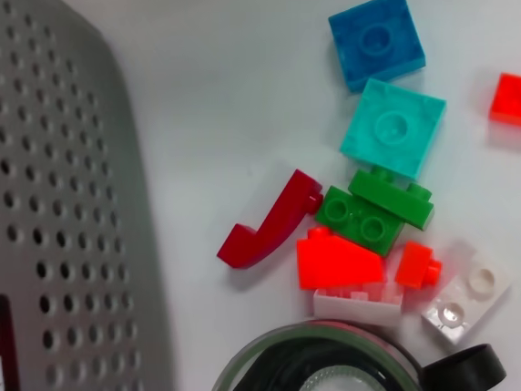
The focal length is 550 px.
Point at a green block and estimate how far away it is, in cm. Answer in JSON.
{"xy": [359, 221], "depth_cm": 21.1}
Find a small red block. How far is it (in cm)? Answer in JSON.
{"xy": [516, 99], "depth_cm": 20.3}
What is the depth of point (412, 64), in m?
0.220
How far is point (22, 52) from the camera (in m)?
0.191
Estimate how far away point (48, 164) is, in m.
0.184
